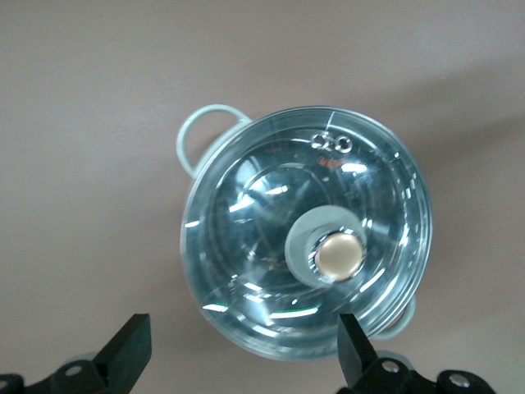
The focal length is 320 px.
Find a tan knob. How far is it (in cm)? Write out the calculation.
Position in the image: (340, 254)
Endpoints: (328, 277), (350, 234)
Span in pixels = √((350 - 328)² + (277 - 234)²) = 48 px
Actual span ≈ 3.7 cm
Depth = focal length × actual span / span in pixels = 320 × 3.7 / 48 = 24.7 cm
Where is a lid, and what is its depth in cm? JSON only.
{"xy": [307, 223], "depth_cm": 25.7}
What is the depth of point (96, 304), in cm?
39.4
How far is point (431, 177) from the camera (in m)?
0.46
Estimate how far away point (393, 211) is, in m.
0.32
